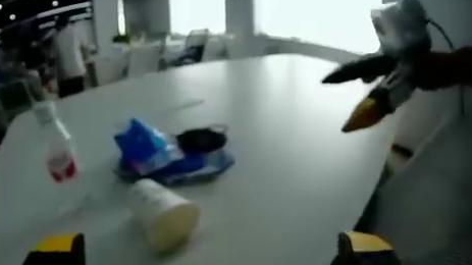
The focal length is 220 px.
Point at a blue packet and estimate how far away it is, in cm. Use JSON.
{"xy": [144, 143], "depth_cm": 37.7}
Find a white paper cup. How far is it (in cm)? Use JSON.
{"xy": [164, 212], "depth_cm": 22.4}
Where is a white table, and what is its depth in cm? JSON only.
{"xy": [281, 141], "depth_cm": 46.9}
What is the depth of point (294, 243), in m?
0.245
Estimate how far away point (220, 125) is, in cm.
54.4
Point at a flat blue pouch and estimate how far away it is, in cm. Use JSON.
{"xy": [198, 167], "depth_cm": 38.3}
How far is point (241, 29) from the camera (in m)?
2.818
